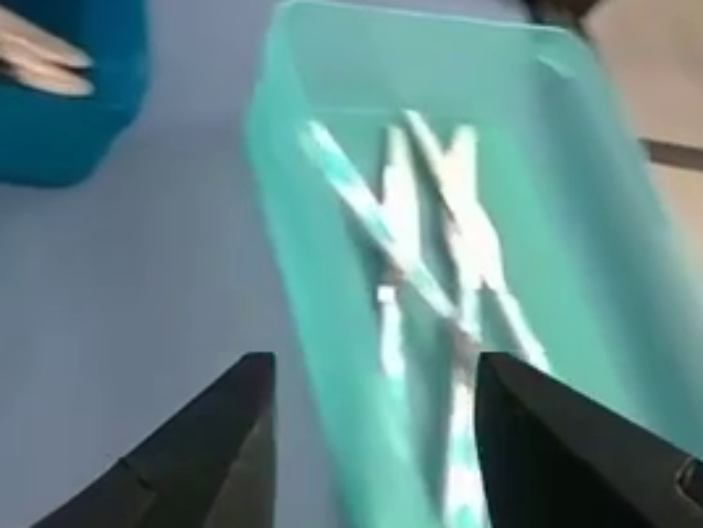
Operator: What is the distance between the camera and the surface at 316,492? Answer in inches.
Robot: 13.2 in.
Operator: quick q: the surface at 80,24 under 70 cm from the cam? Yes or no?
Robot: Yes.
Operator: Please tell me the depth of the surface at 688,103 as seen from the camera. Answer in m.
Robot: 2.206 m.
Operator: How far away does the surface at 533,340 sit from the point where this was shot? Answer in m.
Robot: 0.417 m.
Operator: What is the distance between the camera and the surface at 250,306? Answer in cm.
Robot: 36.4 cm.
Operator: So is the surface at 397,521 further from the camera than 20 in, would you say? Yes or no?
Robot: No.
